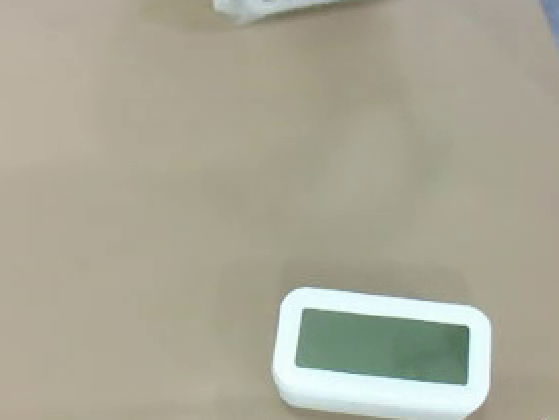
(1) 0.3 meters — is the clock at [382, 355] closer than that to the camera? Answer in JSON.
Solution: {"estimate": false}
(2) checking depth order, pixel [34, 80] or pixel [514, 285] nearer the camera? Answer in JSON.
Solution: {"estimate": "pixel [514, 285]"}
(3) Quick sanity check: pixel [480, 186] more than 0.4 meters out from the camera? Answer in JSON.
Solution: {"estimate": true}
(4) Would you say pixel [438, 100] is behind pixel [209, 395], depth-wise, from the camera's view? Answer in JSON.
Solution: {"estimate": true}
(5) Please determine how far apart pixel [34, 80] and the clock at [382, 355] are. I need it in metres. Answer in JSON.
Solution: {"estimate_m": 0.397}
